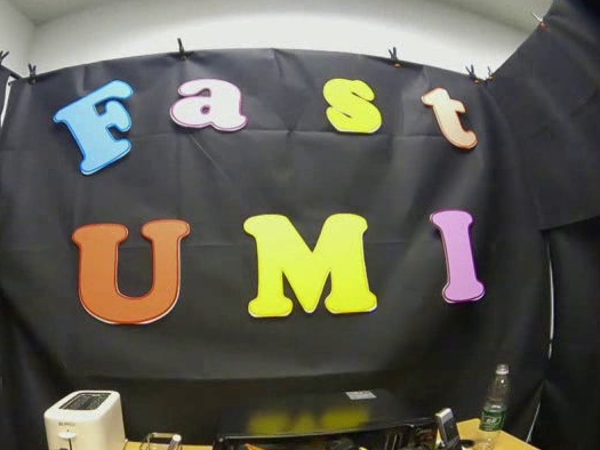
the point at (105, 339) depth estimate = 71.2 cm
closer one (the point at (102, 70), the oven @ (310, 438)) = The oven @ (310, 438)
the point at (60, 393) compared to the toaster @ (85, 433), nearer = The toaster @ (85, 433)
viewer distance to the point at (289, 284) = 85.6 cm
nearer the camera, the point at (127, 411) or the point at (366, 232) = The point at (127, 411)
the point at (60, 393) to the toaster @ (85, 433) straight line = 35.8 cm
